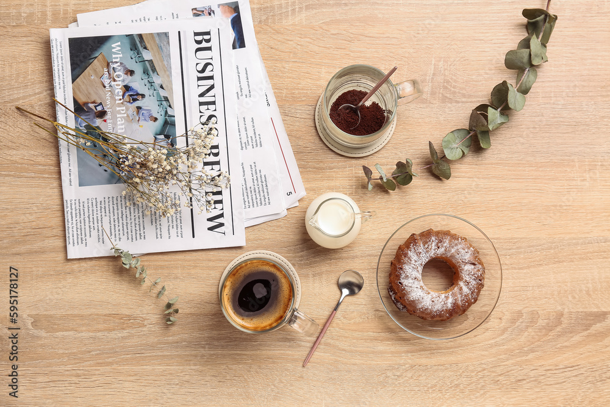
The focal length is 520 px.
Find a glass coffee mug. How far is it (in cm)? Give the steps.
Pixel: (263, 294)
Endpoints: (226, 268), (316, 332)
Apparent span = √((316 - 226)² + (332 - 268)²) = 110 px
Real span ≈ 12.7 cm
Distance = focal length · real span / apparent span = 520 · 12.7 / 110 = 60.0 cm
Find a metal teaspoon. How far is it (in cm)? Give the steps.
Pixel: (347, 288)
Endpoints: (303, 366), (355, 271)
Apparent span = √((355 - 303)² + (366 - 271)²) = 108 px
Real span ≈ 13.0 cm
Distance = focal length · real span / apparent span = 520 · 13.0 / 108 = 62.6 cm
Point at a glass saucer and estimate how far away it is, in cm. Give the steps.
Pixel: (474, 310)
Endpoints: (428, 215), (456, 337)
Apparent span = √((456 - 428)² + (337 - 215)²) = 125 px
Real span ≈ 14.9 cm
Distance = focal length · real span / apparent span = 520 · 14.9 / 125 = 62.0 cm
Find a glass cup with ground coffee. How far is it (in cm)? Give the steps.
Pixel: (369, 111)
Endpoints: (321, 124), (416, 80)
Apparent span = √((416 - 321)² + (124 - 80)²) = 105 px
Real span ≈ 12.3 cm
Distance = focal length · real span / apparent span = 520 · 12.3 / 105 = 60.9 cm
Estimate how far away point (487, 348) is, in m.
0.63
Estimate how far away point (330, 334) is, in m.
0.63
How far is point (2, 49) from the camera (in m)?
0.63
